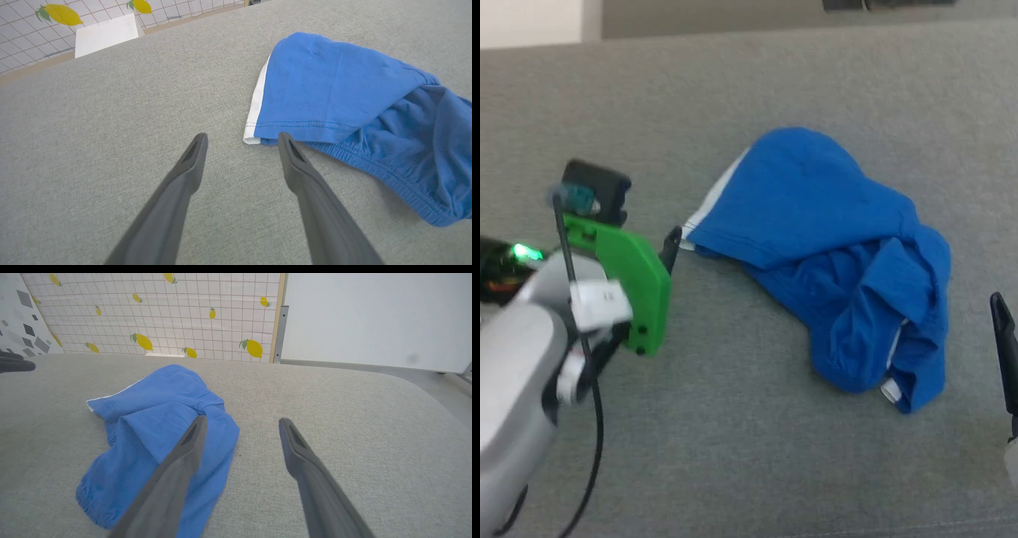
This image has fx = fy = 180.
Along the camera's viewing axis, the lemon-print screen at [165, 309] is 84 cm out.
In this photo, of the garment at [158, 419] and the point at [162, 482], the more distant one is the garment at [158, 419].
Seen from the camera, of the point at [223, 448] and the point at [319, 383] the further one is the point at [319, 383].
The distance between the camera and the point at [106, 305] comes out to 86 cm.
